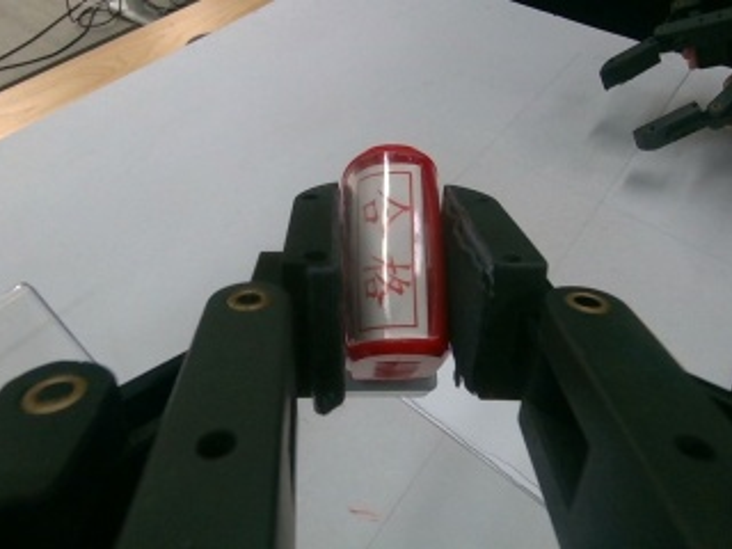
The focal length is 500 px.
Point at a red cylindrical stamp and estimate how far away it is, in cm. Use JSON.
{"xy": [394, 312], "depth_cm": 10.0}
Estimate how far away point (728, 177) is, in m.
0.371
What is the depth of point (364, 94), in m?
0.422
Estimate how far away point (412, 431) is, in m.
0.247
